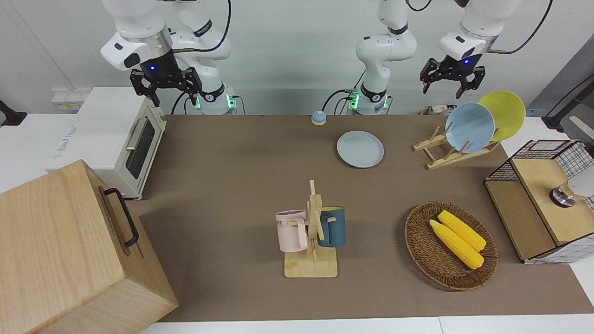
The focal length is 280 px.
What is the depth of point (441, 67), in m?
0.749
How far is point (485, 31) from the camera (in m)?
0.617
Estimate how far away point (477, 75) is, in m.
0.744
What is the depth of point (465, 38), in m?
0.642
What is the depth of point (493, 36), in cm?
62.6
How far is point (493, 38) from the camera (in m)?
0.632
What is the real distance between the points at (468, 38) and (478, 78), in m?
0.152
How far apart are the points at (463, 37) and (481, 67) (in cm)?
14.4
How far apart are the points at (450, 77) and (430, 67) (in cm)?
6.6
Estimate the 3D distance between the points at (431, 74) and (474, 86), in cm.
11.6
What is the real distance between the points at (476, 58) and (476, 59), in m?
0.002
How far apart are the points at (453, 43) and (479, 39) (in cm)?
5.3
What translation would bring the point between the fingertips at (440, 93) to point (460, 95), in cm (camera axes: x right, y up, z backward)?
4.6, -1.1, 2.4
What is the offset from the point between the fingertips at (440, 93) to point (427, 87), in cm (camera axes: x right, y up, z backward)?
-4.8, 1.3, 2.2
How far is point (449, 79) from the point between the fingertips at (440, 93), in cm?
6.4
